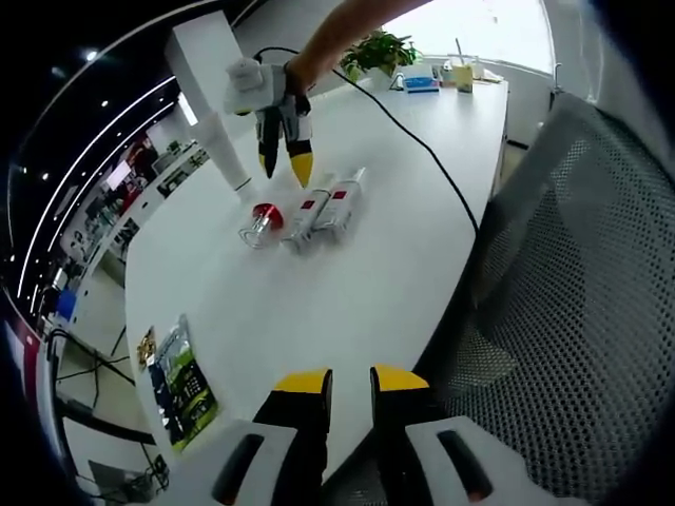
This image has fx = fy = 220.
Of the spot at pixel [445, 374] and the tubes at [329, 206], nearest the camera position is the spot at pixel [445, 374].
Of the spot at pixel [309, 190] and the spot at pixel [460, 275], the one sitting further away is the spot at pixel [309, 190].
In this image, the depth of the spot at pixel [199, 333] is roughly 222 millimeters.
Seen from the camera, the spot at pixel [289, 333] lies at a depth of 193 millimeters.
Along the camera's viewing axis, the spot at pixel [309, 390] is 87 millimeters out.
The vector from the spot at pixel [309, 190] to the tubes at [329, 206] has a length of 109 millimeters.
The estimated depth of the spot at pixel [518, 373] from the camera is 100 millimeters.
